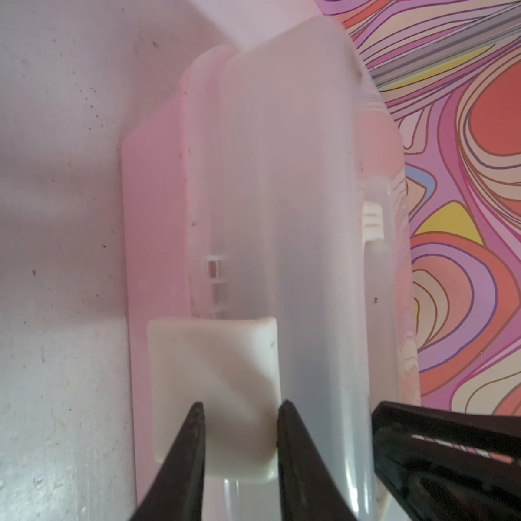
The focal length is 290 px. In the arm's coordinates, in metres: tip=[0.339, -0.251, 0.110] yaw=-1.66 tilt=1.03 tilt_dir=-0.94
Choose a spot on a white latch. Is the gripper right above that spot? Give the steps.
White latch: pixel (215, 361)
Where the gripper would land: (236, 424)
Gap right in the picture ≈ -0.007 m
Gap up in the picture ≈ 0.019 m
Picture right, in the arm's axes = (cos(yaw), sin(yaw)) = (cos(-1.66), sin(-1.66)) = (-0.089, -0.996)
Picture up, in the arm's axes = (-sin(yaw), cos(yaw)) = (0.996, -0.089)
Move = gap right × picture right + gap up × picture up = -0.007 × (-0.089, -0.996) + 0.019 × (0.996, -0.089) = (0.020, 0.005) m
Target = tip + move = (0.339, -0.251) + (0.020, 0.005) = (0.359, -0.246) m
Length of the move = √(0.020² + 0.005²) = 0.021 m
Lined up (within 0.02 m)? 0.021 ≥ 0.02, so no
